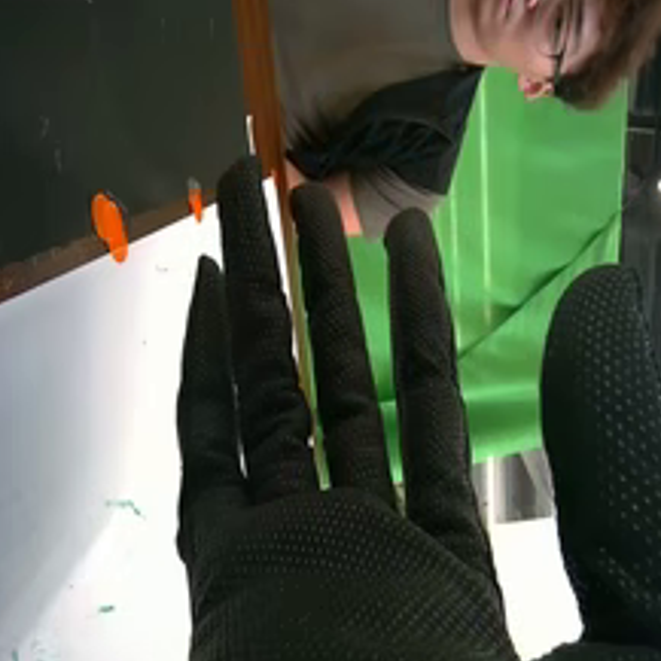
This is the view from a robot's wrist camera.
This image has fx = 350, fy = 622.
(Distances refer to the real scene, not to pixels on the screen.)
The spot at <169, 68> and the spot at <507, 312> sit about one hundred forty-three centimetres from each other.
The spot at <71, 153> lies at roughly sixteen centimetres from the camera.
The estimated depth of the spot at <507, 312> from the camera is one hundred forty centimetres.
